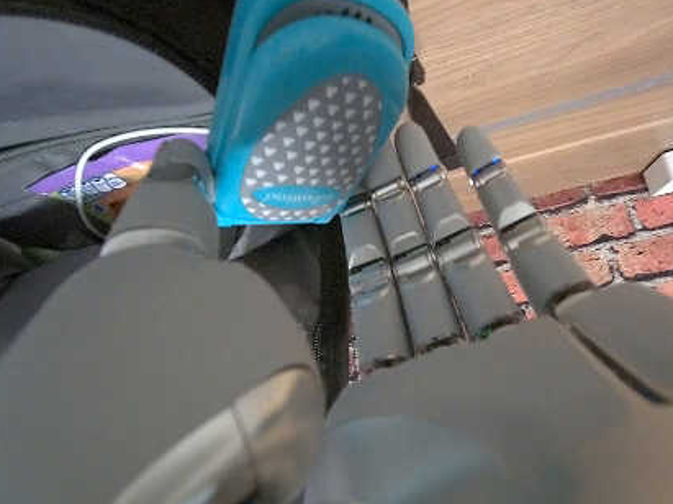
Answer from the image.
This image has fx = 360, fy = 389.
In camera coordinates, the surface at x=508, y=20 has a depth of 26.9 cm.
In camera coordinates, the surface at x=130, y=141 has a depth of 26.2 cm.
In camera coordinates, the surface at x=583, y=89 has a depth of 34.7 cm.
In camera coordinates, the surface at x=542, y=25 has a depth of 27.3 cm.
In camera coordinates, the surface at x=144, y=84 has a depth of 20.8 cm.
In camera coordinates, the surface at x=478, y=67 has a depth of 31.3 cm.
